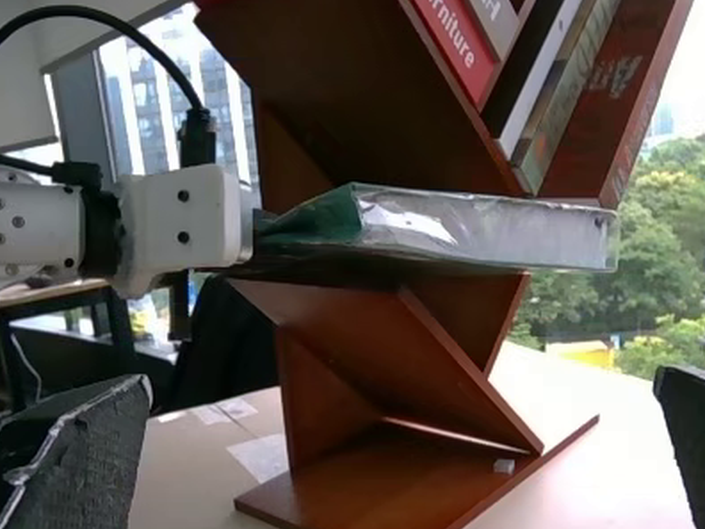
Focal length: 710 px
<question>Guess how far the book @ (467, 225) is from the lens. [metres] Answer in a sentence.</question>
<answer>From the lens, the book @ (467, 225) is about 0.326 metres away.</answer>
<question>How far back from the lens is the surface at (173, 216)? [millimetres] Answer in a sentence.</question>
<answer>From the viewpoint of this photo, the surface at (173, 216) is 329 millimetres away.</answer>
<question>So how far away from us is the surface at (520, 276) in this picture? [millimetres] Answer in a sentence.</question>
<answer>Along the camera's viewing axis, the surface at (520, 276) is 507 millimetres out.</answer>
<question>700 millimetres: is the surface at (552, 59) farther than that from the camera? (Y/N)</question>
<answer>N.</answer>
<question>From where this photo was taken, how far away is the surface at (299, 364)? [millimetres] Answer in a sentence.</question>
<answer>The surface at (299, 364) has a depth from the camera of 517 millimetres.</answer>
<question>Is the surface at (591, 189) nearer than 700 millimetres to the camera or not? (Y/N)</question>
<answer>Y.</answer>
